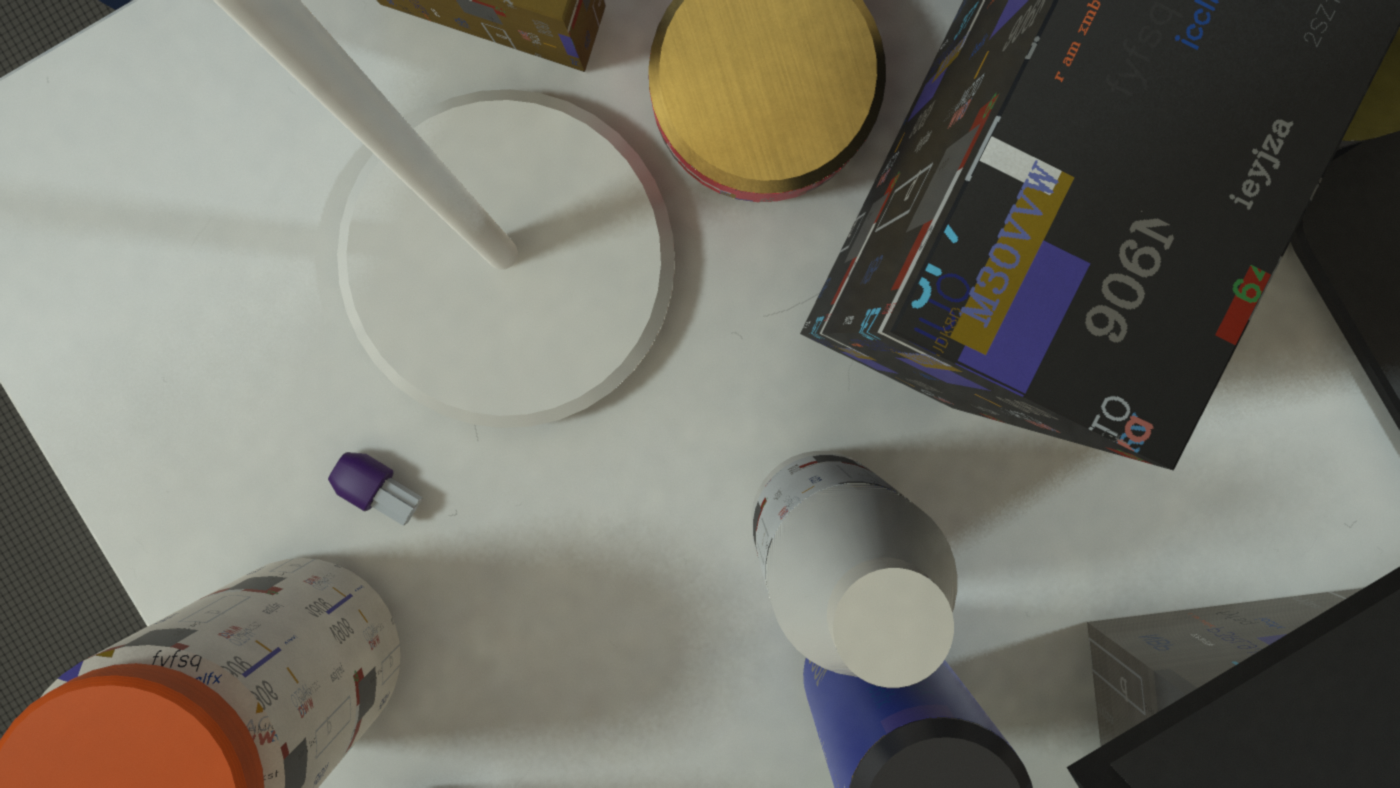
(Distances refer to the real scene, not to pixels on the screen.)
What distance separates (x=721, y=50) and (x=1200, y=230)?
20.9 cm

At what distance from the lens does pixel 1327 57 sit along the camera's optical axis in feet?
0.75

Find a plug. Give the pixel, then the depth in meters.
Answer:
(372,487), 0.423 meters

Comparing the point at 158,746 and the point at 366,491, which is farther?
the point at 366,491

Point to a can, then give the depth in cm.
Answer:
(766, 91), 39.6 cm

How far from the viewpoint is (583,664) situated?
442 millimetres

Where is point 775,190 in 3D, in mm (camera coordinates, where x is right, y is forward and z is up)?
(27, 401, 73)

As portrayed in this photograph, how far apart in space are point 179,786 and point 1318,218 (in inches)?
16.84

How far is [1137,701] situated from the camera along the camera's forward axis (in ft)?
1.30

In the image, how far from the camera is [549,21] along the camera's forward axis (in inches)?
14.40

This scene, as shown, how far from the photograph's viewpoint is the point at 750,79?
0.40 m

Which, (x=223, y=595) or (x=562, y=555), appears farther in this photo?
(x=562, y=555)

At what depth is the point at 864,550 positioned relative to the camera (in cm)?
29.9

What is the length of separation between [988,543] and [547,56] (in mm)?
253

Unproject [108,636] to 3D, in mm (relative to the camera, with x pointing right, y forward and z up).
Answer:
(-724, 1370, -297)

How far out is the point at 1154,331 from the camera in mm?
232

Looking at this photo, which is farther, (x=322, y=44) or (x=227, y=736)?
(x=227, y=736)

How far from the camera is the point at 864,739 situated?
0.32 meters

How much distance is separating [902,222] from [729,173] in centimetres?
11.6
